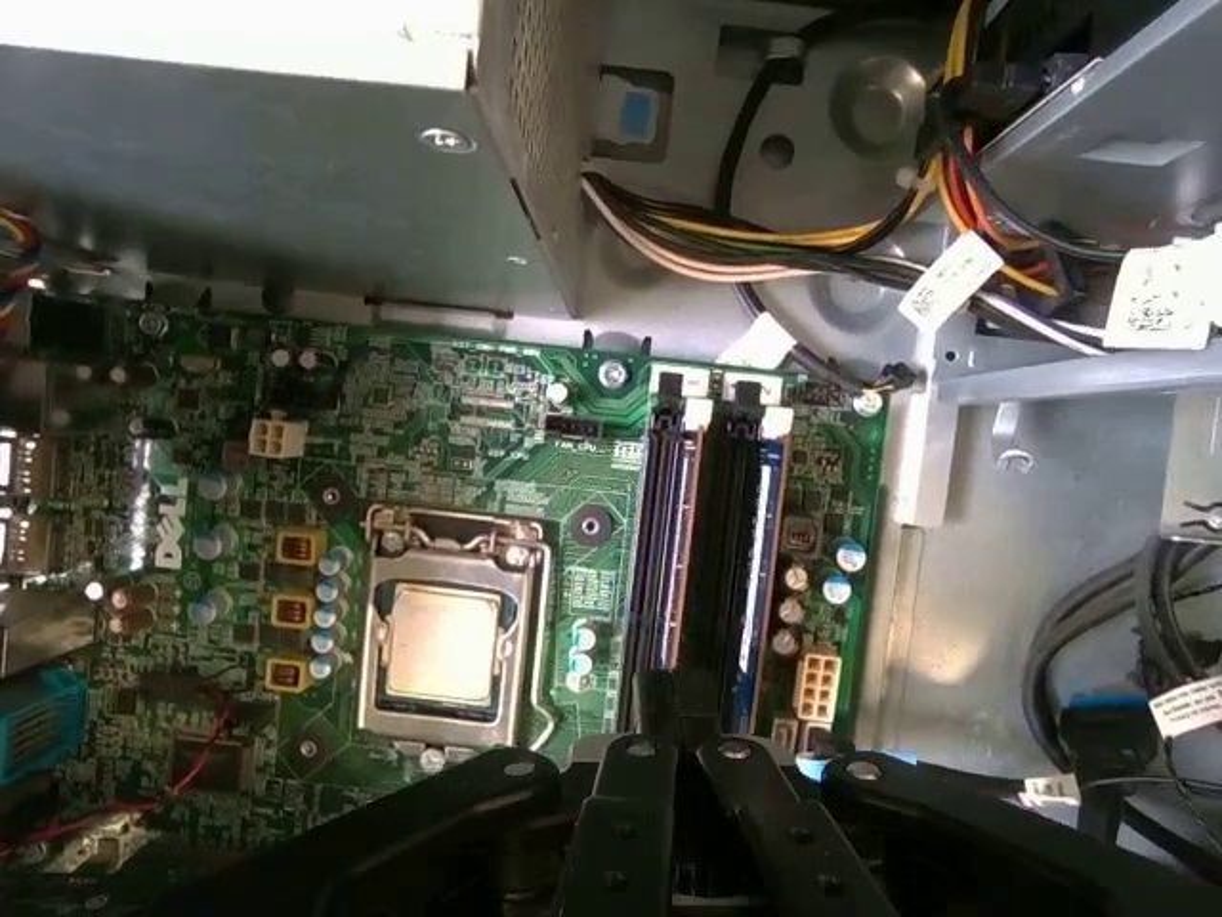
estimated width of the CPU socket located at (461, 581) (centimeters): 4.7
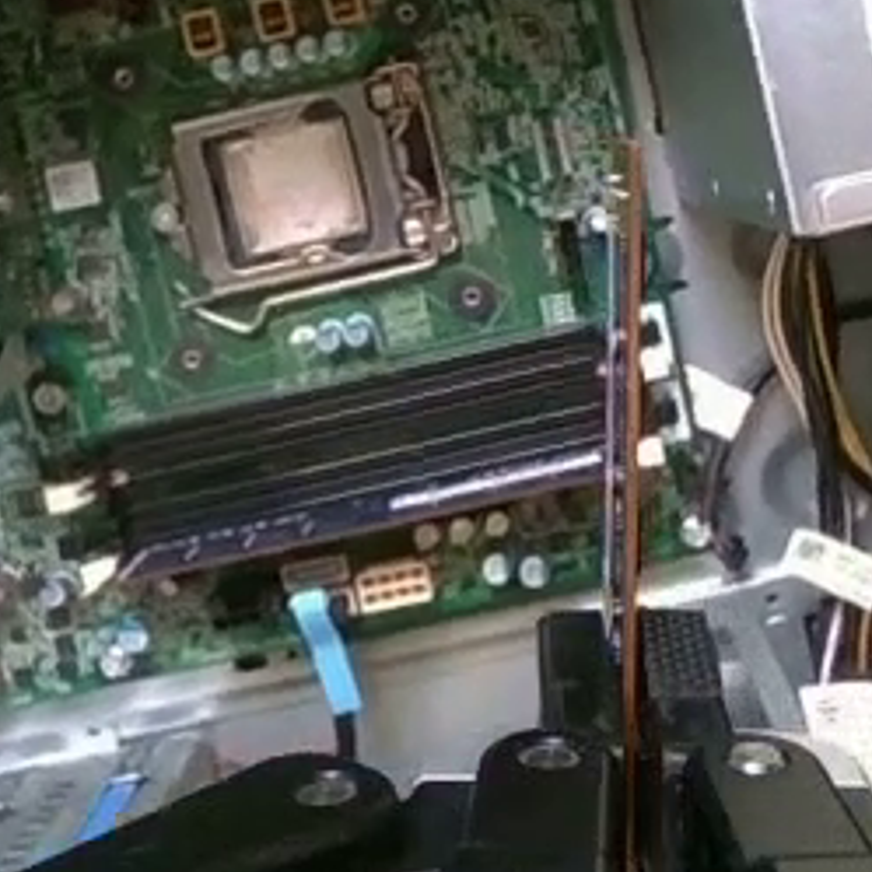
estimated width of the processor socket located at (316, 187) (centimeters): 6.6
